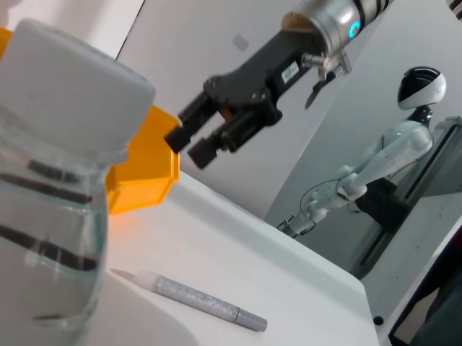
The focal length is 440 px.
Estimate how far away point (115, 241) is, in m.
0.430
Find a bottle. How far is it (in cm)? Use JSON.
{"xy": [50, 217], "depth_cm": 9.6}
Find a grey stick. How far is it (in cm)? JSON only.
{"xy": [195, 298], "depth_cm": 39.3}
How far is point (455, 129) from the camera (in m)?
1.873
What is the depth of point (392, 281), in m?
1.949
